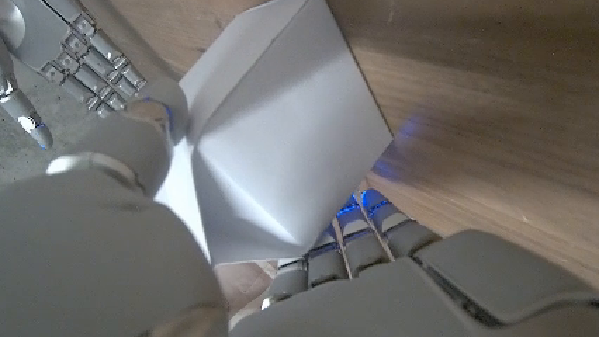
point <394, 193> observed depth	0.222 m
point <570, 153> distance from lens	0.099 m
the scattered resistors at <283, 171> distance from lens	scattered resistors not visible
